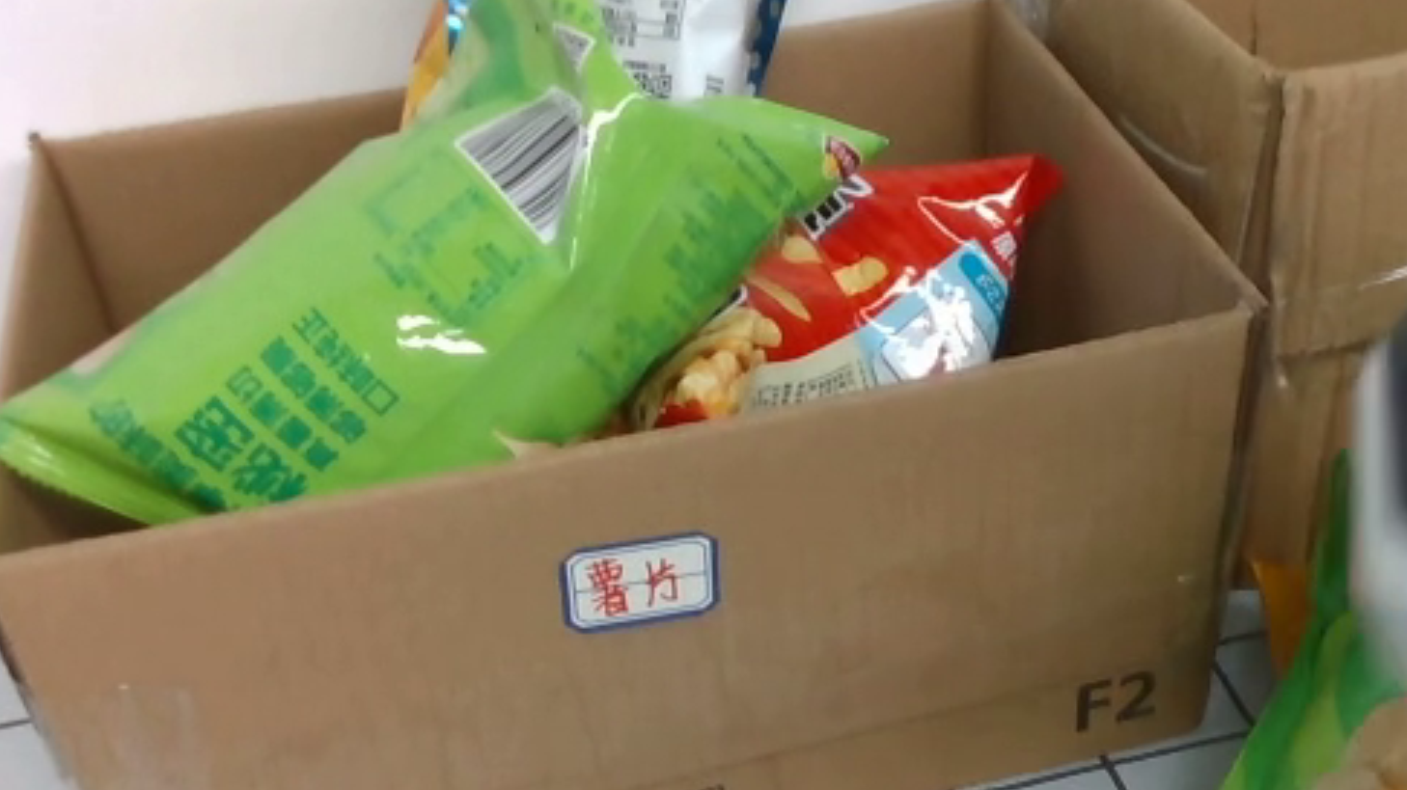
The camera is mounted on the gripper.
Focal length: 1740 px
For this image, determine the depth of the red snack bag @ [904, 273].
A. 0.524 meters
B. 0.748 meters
A
